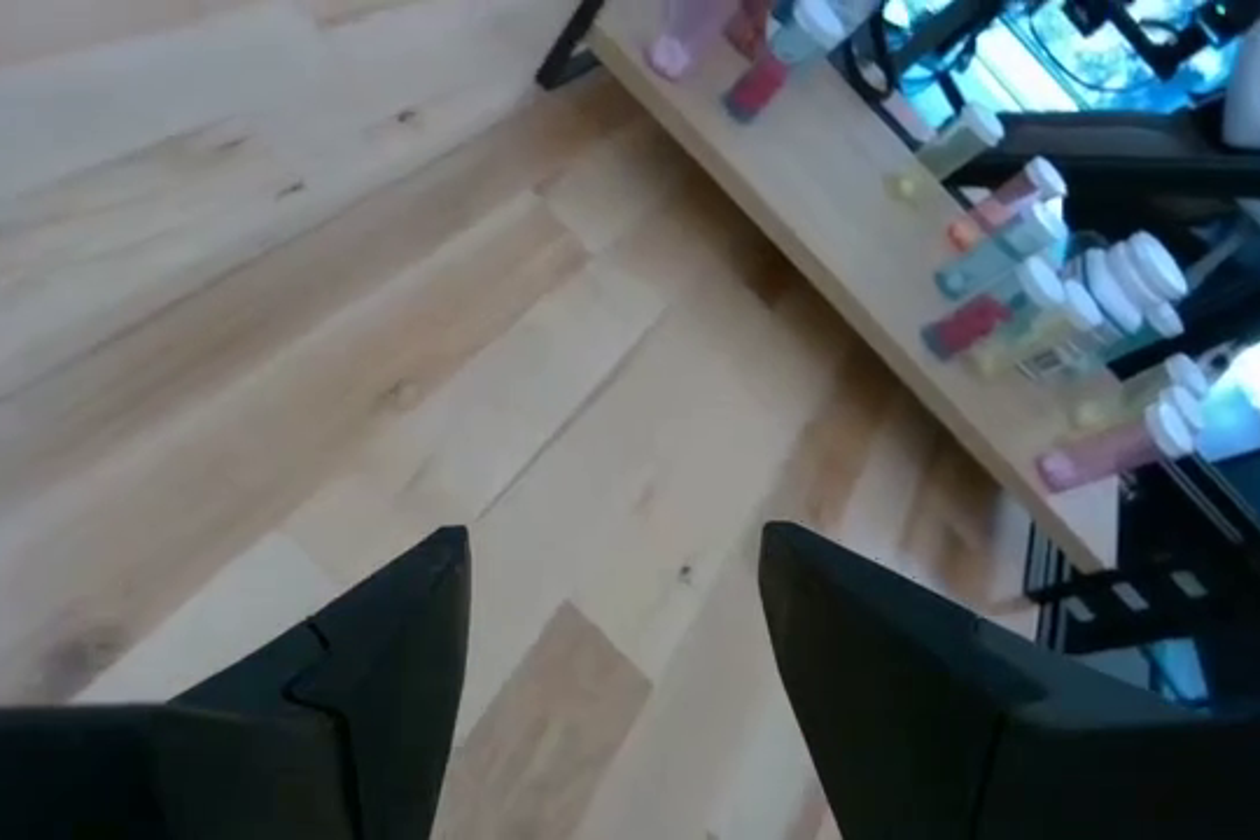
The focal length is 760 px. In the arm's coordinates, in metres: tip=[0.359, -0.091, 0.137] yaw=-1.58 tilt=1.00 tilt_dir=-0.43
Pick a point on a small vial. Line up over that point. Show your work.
Small vial: pixel (1132, 444)
Where the gripper would land: (313, 711)
Offset right in the picture ≈ 0.351 m
Offset up in the picture ≈ 0.141 m
Picture right, in the arm's axes = (cos(yaw), sin(yaw)) = (cos(-1.58), sin(-1.58)) = (-0.009, -1.000)
Picture up, in the arm's axes = (-sin(yaw), cos(yaw)) = (1.000, -0.009)
Move = offset right × picture right + offset up × picture up = 0.351 × (-0.009, -1.000) + 0.141 × (1.000, -0.009) = (0.138, -0.352) m
Goal = tip + move = (0.359, -0.091) + (0.138, -0.352) = (0.497, -0.443) m
Distance to move = √(0.138² + (-0.352)²) = 0.378 m
Lined up already (within 0.02 m)? 0.378 ≥ 0.02, so no
